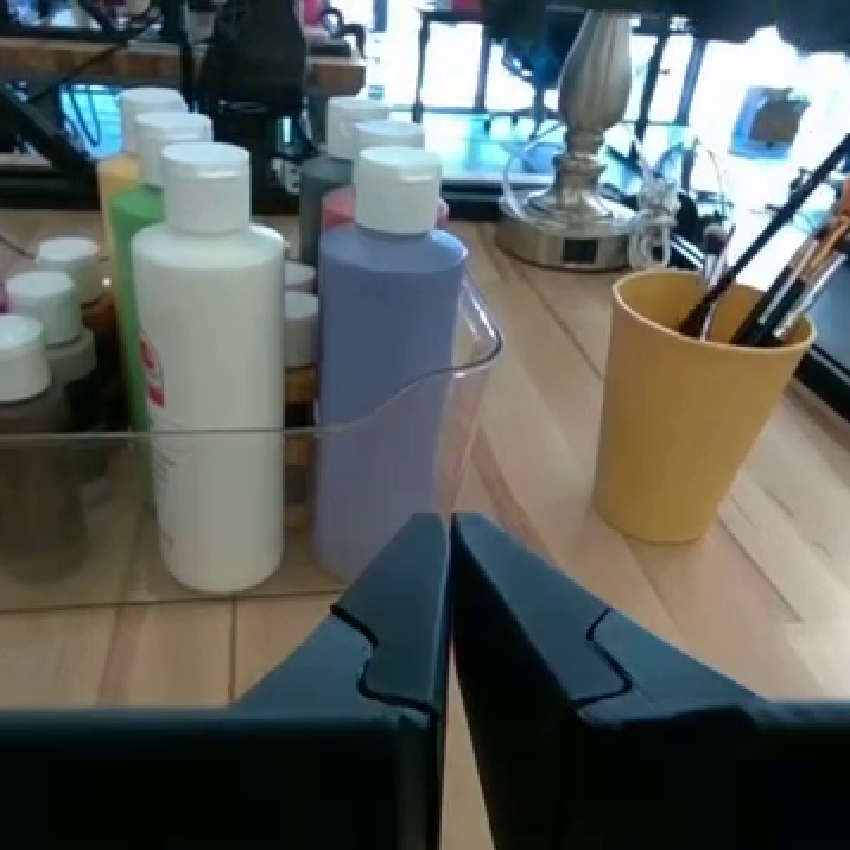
- Whats the length of the tall white bottle at (207, 257)
Round it. Reply in plain English.
- It's 16 cm long.
- gripper aperture needed for the tall white bottle at (207, 257)? Round it. Reply in plain English.
- Just about 4 cm.
- Find the real distance, not the image one, between the lilac bottle at (390, 262) and the tall white bottle at (207, 257). Round it. Reply in plain English.
- The distance is about 6 cm.
- How far away does the tall white bottle at (207, 257) sit from the point where this was shot? Round it. Reply in plain English.
- It's roughly 23 cm from the lens.
